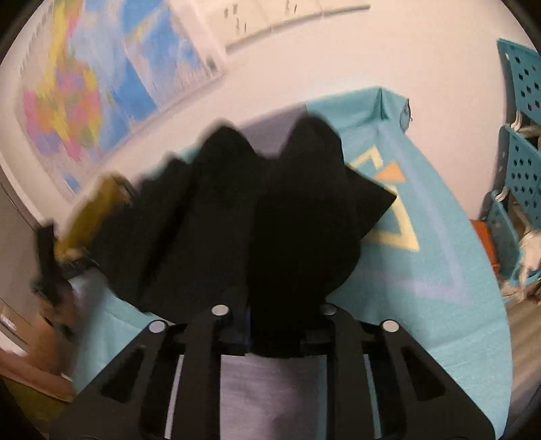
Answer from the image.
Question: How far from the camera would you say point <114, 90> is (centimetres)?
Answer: About 29.2 cm.

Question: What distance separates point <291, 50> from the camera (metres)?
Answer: About 0.249 m from the camera.

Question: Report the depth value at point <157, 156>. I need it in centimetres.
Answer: 41.6 cm.

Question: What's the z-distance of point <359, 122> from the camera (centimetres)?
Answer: About 29.8 cm.

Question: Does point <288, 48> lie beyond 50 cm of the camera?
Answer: nope

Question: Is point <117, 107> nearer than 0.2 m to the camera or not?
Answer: nope

